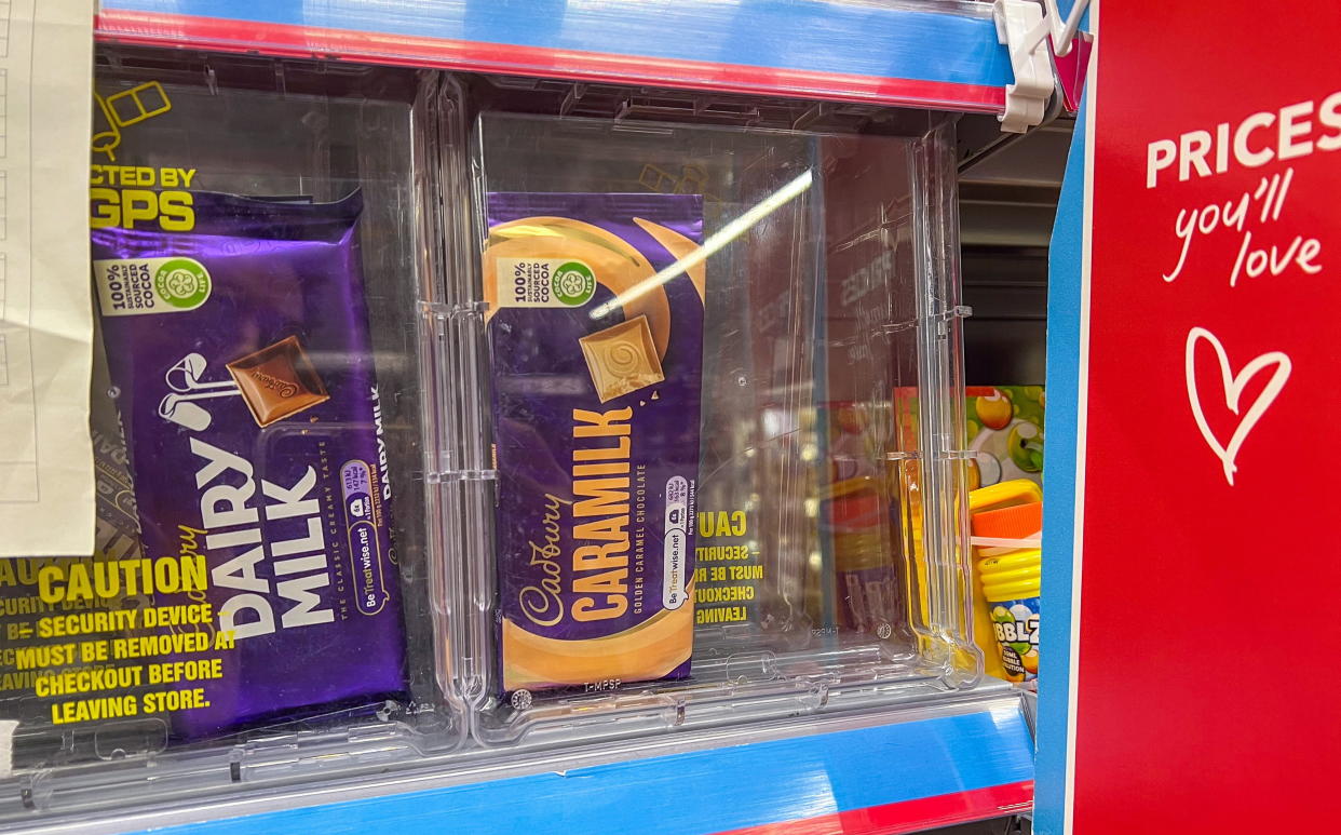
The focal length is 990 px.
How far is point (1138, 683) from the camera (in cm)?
28.0
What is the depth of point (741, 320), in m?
0.480
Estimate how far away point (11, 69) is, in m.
0.314
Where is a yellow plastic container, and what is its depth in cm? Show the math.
Position in the image: (1006, 576)
Opposite edges: (1006, 482), (1008, 678)
Size in pixels = √((1008 - 1006)² + (678 - 482)²) = 196 px
Actual size ≈ 9.2 cm
Depth = focal length × actual size / size in pixels = 990 × 9.2 / 196 = 46.5 cm
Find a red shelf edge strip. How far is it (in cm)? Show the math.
Position in the image: (532, 64)
Opposite edges: (97, 23), (1002, 104)
Size in pixels = √((1002 - 97)² + (104 - 23)²) = 909 px
Actual size ≈ 31.8 cm
Depth = focal length × actual size / size in pixels = 990 × 31.8 / 909 = 34.6 cm
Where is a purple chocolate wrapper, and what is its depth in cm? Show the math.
Position in the image: (261, 446)
Opposite edges: (210, 197), (314, 712)
Size in pixels = √((314 - 210)² + (712 - 197)²) = 525 px
Actual size ≈ 19.6 cm
Depth = focal length × actual size / size in pixels = 990 × 19.6 / 525 = 37.0 cm
